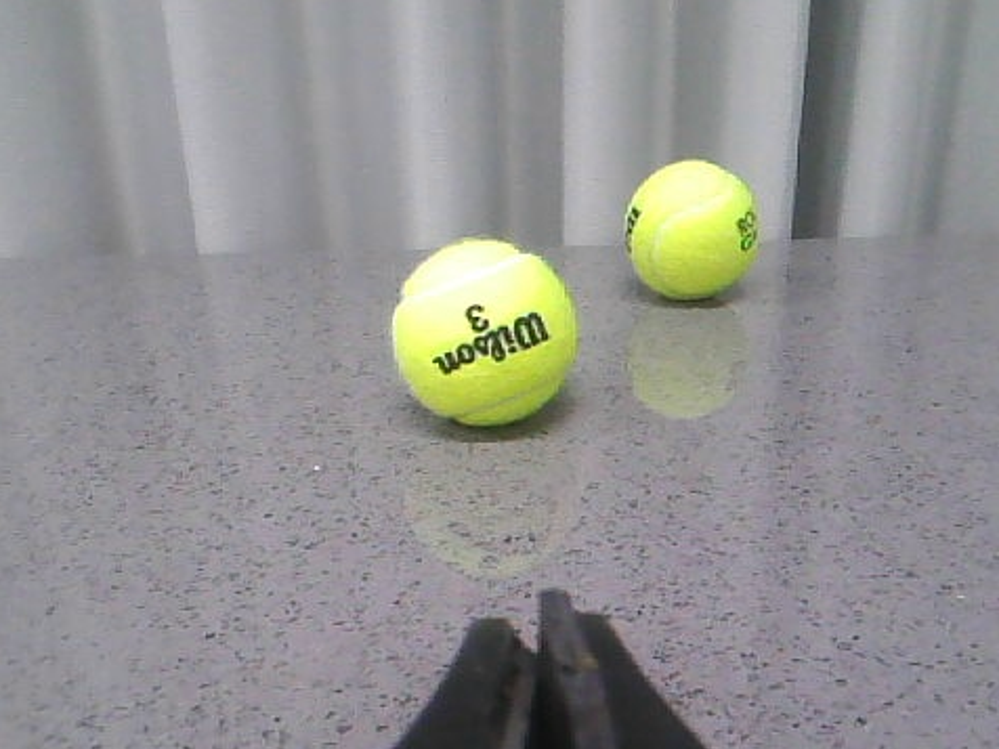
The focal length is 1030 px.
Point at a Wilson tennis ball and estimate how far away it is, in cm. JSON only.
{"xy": [691, 223], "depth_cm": 50.0}
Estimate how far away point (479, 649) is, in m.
0.113
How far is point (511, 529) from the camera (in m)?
0.321
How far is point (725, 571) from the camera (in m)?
0.295
